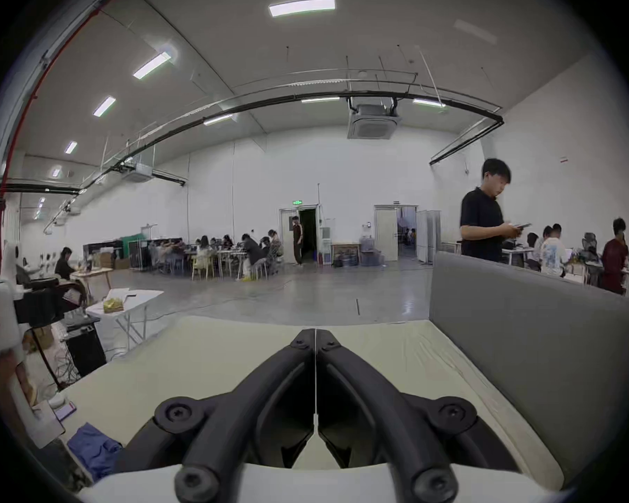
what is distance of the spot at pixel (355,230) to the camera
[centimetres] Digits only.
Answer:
741.1
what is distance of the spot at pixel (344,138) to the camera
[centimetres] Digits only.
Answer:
709.7
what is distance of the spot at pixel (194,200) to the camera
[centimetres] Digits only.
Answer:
790.7
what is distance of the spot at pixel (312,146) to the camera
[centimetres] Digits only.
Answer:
726.4
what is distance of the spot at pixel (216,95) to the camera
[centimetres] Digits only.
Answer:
399.0
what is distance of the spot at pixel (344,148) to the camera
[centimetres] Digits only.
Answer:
714.5
